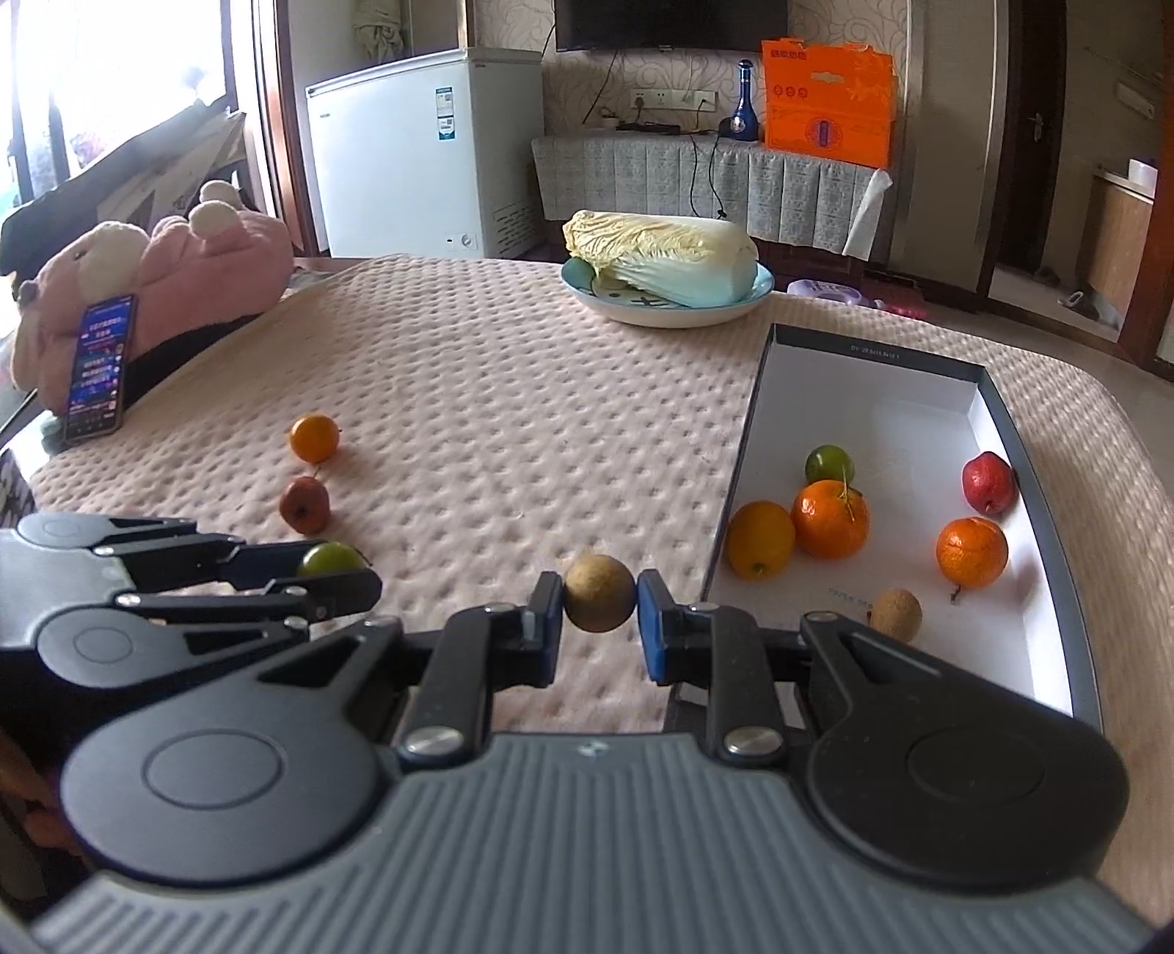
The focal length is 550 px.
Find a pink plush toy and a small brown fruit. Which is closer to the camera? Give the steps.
Pink plush toy: at (169, 294), depth ≈ 42.8 cm
Small brown fruit: at (600, 591), depth ≈ 12.7 cm
Comparison: 12.7 < 42.8
Closer: small brown fruit
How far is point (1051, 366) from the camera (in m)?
0.419
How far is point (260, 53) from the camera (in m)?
1.524
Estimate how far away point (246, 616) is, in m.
0.140
